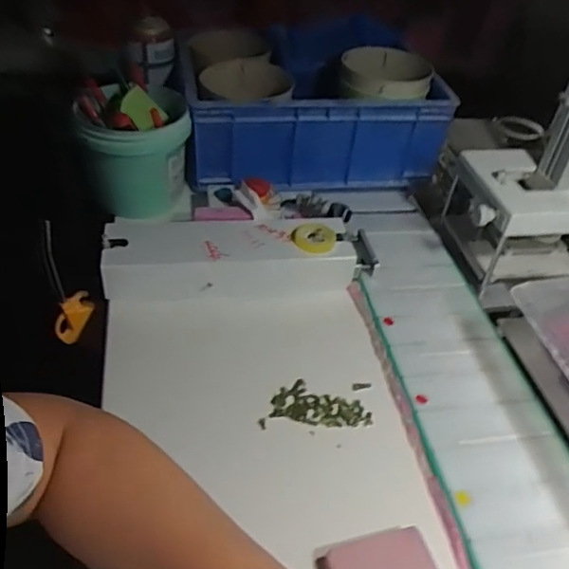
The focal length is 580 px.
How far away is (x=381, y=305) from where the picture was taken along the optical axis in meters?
0.595

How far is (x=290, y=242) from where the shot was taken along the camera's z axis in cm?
59.5

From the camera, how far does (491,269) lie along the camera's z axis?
24.38 inches

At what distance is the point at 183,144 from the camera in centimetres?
64.1

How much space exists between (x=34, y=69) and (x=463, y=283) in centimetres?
83.5

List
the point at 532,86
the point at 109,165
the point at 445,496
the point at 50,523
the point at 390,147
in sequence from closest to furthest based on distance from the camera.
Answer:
the point at 50,523
the point at 445,496
the point at 109,165
the point at 390,147
the point at 532,86

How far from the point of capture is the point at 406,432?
489mm

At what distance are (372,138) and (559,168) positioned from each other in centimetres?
22.7

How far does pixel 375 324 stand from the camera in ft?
1.892

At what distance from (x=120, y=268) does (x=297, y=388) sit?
0.203 metres

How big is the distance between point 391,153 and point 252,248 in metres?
0.280

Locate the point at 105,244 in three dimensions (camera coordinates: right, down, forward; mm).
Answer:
(-173, -39, 561)

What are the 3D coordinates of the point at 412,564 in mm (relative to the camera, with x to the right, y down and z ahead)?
(87, 190, 392)

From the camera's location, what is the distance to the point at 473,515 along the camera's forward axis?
43.4cm

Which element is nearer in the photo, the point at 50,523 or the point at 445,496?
the point at 50,523

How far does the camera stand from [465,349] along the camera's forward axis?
21.99 inches

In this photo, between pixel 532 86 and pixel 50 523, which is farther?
pixel 532 86

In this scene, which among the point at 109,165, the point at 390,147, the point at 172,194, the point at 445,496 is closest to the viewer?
the point at 445,496

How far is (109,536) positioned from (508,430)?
33.8 cm

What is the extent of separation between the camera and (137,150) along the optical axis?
601 millimetres

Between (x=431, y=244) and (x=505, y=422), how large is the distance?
255 millimetres

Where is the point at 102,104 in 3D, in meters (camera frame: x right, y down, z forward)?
(-0.201, -0.199, 0.640)

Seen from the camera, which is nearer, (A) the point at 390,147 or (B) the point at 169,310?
(B) the point at 169,310
